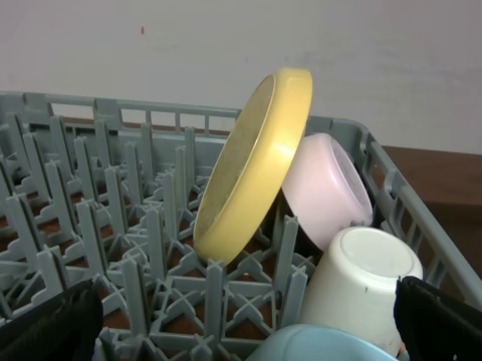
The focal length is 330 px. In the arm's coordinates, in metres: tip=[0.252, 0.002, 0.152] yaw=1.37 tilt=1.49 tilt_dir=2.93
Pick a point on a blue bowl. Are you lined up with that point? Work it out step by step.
Blue bowl: pixel (323, 345)
Going straight down, the gripper lands: below the image
Offset right in the image ≈ 0.042 m
Offset up in the image ≈ 0.022 m
Image right, in the arm's axes = (cos(yaw), sin(yaw)) = (cos(1.37), sin(1.37)) = (0.199, 0.980)
Image up, in the arm's axes = (-sin(yaw), cos(yaw)) = (-0.980, 0.199)
Move = offset right × image right + offset up × image up = 0.042 × (0.199, 0.980) + 0.022 × (-0.980, 0.199) = (-0.013, 0.046) m
Target = tip + move = (0.252, 0.002) + (-0.013, 0.046) = (0.239, 0.048) m
Distance to move = √((-0.013)² + 0.046²) = 0.048 m
Lined up (within 0.02 m)? 0.048 ≥ 0.02, so no
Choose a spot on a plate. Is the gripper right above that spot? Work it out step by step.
Plate: pixel (252, 164)
Going straight down, the gripper lands: below the image
Offset right in the image ≈ 0.008 m
Offset up in the image ≈ 0.116 m
Image right, in the arm's axes = (cos(yaw), sin(yaw)) = (cos(1.37), sin(1.37)) = (0.199, 0.980)
Image up, in the arm's axes = (-sin(yaw), cos(yaw)) = (-0.980, 0.199)
Move = offset right × image right + offset up × image up = 0.008 × (0.199, 0.980) + 0.116 × (-0.980, 0.199) = (-0.112, 0.031) m
Target = tip + move = (0.252, 0.002) + (-0.112, 0.031) = (0.140, 0.033) m
Distance to move = √((-0.112)² + 0.031²) = 0.116 m
Lined up (within 0.02 m)? 0.116 ≥ 0.02, so no
